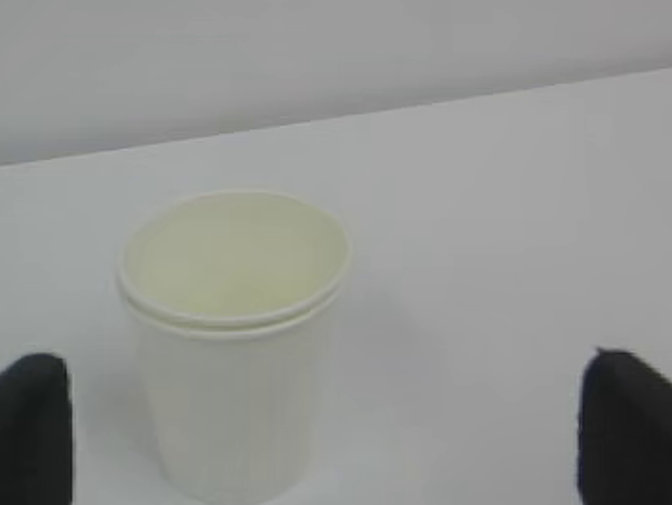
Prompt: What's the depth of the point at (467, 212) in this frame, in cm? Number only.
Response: 47.5

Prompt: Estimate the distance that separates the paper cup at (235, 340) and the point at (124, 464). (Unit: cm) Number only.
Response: 9.5

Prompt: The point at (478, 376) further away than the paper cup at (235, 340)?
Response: Yes.

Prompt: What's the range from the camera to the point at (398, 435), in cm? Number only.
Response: 35.0

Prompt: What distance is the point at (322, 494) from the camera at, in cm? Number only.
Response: 32.6

